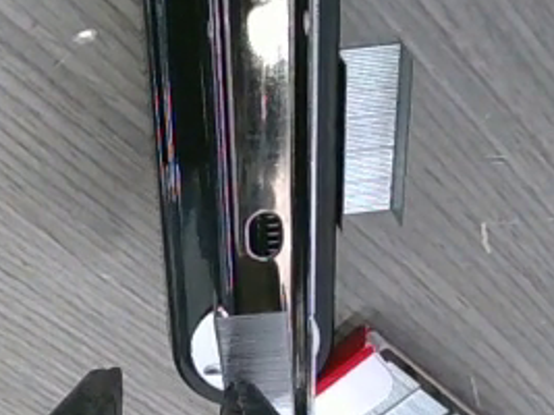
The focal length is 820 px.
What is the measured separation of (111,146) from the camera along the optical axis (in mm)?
158

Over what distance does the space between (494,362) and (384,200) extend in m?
0.06

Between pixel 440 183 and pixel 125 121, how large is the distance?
0.219 ft

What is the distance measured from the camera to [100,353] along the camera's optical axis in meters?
0.18

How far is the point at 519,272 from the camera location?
0.19m

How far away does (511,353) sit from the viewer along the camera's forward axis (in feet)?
0.67

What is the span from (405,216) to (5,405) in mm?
103

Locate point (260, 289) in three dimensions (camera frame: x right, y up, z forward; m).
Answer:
(-0.003, -0.015, 0.146)

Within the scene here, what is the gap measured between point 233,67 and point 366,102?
0.136 feet

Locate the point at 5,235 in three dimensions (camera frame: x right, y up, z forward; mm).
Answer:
(-56, -6, 164)

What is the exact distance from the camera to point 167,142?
5.57 inches

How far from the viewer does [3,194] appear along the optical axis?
15.9 centimetres

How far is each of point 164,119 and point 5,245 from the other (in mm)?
51

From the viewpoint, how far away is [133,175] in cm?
16.2

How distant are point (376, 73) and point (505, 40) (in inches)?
0.97

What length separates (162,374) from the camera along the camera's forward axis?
0.622 feet

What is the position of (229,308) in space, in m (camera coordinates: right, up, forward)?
(-0.009, -0.019, 0.148)

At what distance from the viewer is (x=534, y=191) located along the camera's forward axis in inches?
7.12
